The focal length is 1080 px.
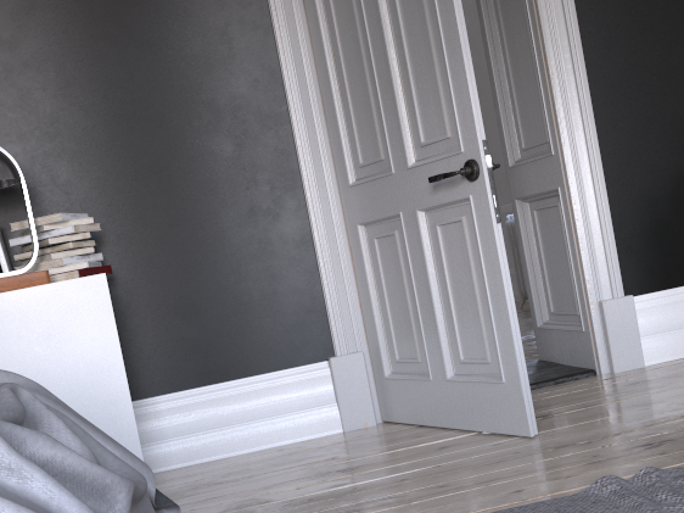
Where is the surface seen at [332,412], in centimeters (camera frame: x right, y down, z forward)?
(-4, 69, 479)

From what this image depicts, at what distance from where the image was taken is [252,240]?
4.78 m

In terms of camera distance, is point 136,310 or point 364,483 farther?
point 136,310

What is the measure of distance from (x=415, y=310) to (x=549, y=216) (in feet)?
4.18

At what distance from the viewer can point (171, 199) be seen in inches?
185

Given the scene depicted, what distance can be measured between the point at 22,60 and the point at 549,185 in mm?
2510

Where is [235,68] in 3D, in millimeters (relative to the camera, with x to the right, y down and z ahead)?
(-470, -819, 4787)

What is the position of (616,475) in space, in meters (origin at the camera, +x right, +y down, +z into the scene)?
(0.80, 0.64, 3.19)

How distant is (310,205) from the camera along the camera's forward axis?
190 inches

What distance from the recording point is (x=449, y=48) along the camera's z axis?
3.98 meters

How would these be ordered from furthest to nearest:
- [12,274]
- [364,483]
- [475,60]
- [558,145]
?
1. [475,60]
2. [558,145]
3. [12,274]
4. [364,483]

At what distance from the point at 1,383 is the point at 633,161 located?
12.1 ft

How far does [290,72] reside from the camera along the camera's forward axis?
15.8ft

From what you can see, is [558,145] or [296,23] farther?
[558,145]

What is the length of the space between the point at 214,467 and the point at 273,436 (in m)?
0.34

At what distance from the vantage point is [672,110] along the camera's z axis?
17.2 ft

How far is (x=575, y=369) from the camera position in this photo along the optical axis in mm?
5248

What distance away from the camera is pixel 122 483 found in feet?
6.09

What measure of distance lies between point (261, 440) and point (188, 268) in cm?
82

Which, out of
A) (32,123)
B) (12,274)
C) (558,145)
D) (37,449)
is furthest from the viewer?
(558,145)

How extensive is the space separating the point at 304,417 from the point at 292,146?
1.20 meters

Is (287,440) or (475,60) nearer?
(287,440)

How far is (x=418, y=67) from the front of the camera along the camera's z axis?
166 inches
